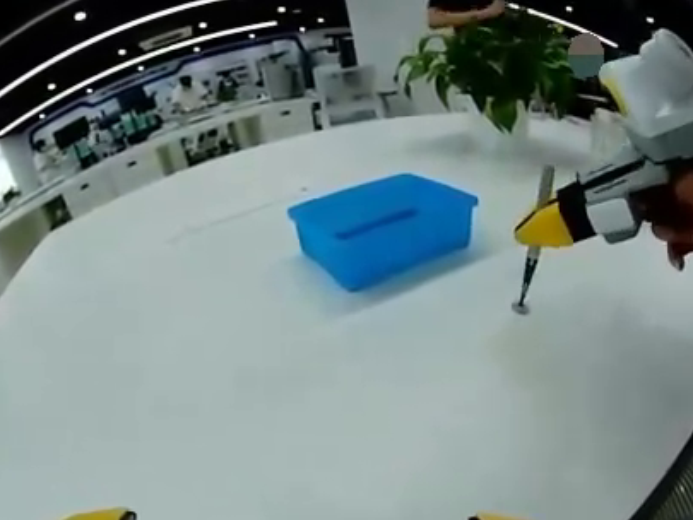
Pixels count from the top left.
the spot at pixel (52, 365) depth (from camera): 289 mm
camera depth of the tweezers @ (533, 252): 254 mm
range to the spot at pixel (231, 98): 4911 mm
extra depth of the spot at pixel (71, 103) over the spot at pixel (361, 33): 879 mm
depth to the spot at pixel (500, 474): 162 mm
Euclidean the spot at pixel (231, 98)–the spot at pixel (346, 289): 5495 mm
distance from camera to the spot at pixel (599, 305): 273 mm
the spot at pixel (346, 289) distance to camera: 325 mm
